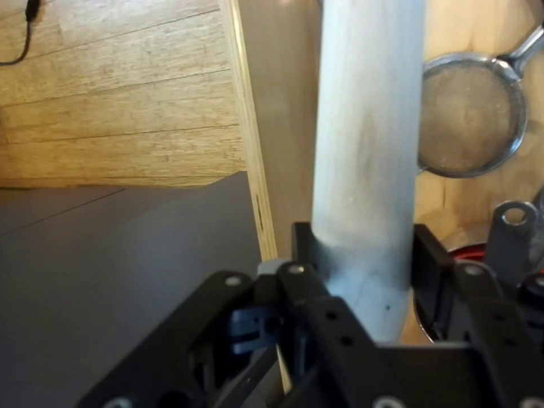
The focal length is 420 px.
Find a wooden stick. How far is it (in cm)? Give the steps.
Pixel: (371, 60)
Edge pixels: (315, 166), (415, 171)
Apparent span = sqrt((415 - 315)^2 + (171 - 166)^2) = 100 px
True span: about 3.7 cm
Depth = focal length * true span / apparent span = 420 * 3.7 / 100 = 15.5 cm
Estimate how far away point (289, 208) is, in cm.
26.5
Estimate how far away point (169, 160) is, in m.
1.271
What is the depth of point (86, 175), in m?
1.481
